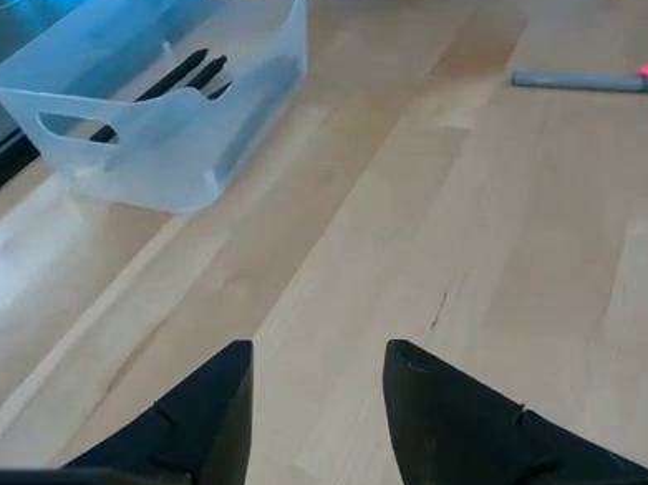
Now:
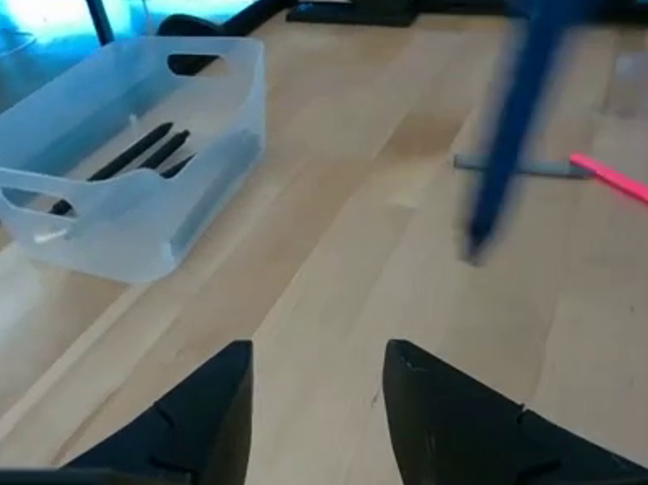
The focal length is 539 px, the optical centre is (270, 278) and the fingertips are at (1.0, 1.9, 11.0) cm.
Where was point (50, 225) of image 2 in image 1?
[90, 156]
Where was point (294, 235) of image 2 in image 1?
[340, 162]
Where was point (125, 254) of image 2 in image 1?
[168, 182]
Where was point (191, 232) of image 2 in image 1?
[234, 159]
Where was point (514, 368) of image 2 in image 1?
[580, 294]
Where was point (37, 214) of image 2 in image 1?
[78, 142]
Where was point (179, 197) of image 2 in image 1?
[222, 123]
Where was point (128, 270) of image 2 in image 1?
[171, 199]
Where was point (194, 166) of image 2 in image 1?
[234, 92]
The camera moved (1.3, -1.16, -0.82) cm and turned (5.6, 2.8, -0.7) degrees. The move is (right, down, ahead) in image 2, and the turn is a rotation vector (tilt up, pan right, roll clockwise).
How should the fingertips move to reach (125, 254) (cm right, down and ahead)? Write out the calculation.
Same point in image 1: (168, 182)
Lens distortion: small
Without the rotation = (168, 182) rotated by (-5.6, -2.8, 0.7) degrees = (143, 233)
Shift in y = 233 - 254 = -21 px
Pixels from centre = 233 - 278 = -45 px
Depth = (focal length · move down - pixels from centre · move ahead) / shift = (539 · (-1.16) - (-45) · (-0.82)) / (-21) = (-625.24 - 36.9) / (-21) = -662.14 / (-21) = 31.5 cm
Right of the camera = (x - centre x) · depth / focal length = (125 - 270) · 31.5 / 539 = -8.5 cm
Down from the camera = (y - centre y) · depth / focal length = (254 - 278) · 31.5 / 539 = -1.4 cm
From the fingertips = (right, down, depth) - fingertips = (-8.5, -1.4, 31.5) - (1.0, 1.9, 11.0) = (-9.5, -3.3, 20.5) cm
Between the fingers? no
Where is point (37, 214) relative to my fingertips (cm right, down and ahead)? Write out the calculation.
Same point in image 1: (78, 142)
Lens distortion: small
Without the rotation = (78, 142) rotated by (-5.6, -2.8, 0.7) degrees = (53, 192)
Shift in y = 192 - 214 = -22 px
Pixels from centre = 192 - 278 = -86 px
Depth = (focal length · move down - pixels from centre · move ahead) / shift = (539 · (-1.16) - (-86) · (-0.82)) / (-22) = (-625.24 - 70.52) / (-22) = -695.76 / (-22) = 31.6 cm
Right of the camera = (x - centre x) · depth / focal length = (37 - 270) · 31.6 / 539 = -13.7 cm
Down from the camera = (y - centre y) · depth / focal length = (214 - 278) · 31.6 / 539 = -3.8 cm
From the fingertips = (right, down, depth) - fingertips = (-13.7, -3.8, 31.6) - (1.0, 1.9, 11.0) = (-14.7, -5.7, 20.6) cm
Between the fingers? no
